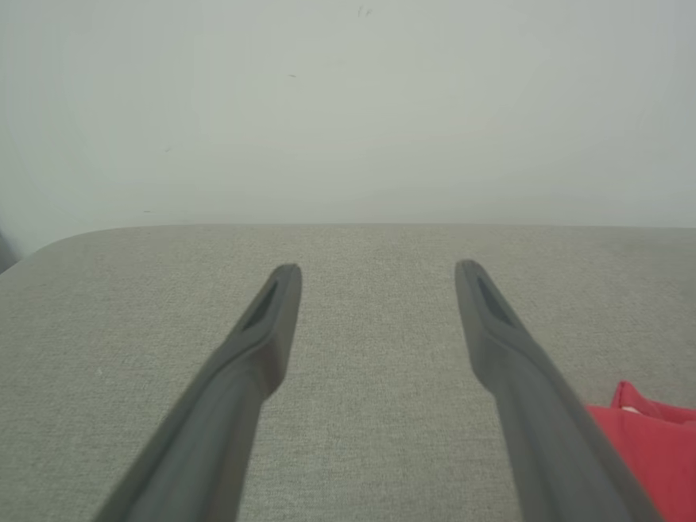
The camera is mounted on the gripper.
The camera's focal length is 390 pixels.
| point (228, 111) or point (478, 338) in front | point (478, 338) |
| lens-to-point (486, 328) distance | 8 cm |
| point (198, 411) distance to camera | 7 cm |
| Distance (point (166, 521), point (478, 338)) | 6 cm |
